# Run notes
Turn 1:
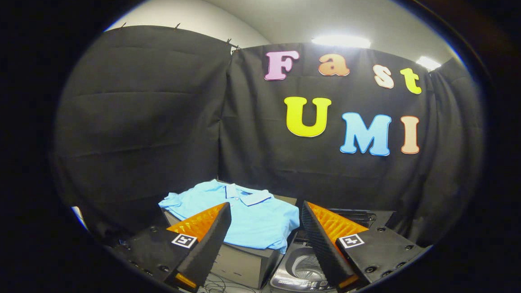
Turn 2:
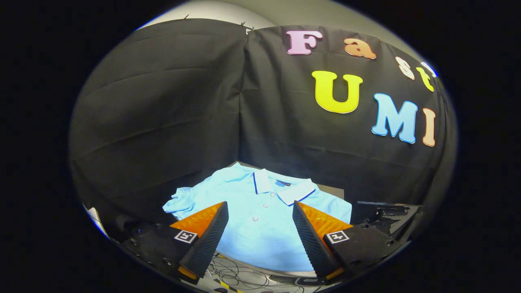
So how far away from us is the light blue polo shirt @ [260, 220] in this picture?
Depth: 23.4cm.
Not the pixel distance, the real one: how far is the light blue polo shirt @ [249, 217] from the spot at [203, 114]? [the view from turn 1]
Around 86.1cm.
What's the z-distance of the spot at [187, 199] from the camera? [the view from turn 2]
It's roughly 25.6cm from the lens.
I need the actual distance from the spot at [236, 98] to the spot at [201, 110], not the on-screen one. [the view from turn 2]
Around 26.7cm.
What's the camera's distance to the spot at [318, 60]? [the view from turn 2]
The spot at [318, 60] sits about 61.0cm away.
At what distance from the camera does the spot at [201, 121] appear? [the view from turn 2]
Roughly 70.5cm.
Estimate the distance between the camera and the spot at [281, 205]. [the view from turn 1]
That's 42.7cm.
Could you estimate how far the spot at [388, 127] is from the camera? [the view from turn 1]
Its depth is about 67.5cm.
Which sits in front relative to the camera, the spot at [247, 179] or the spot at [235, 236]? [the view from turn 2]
The spot at [235, 236].
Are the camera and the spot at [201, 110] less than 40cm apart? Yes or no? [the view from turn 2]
no
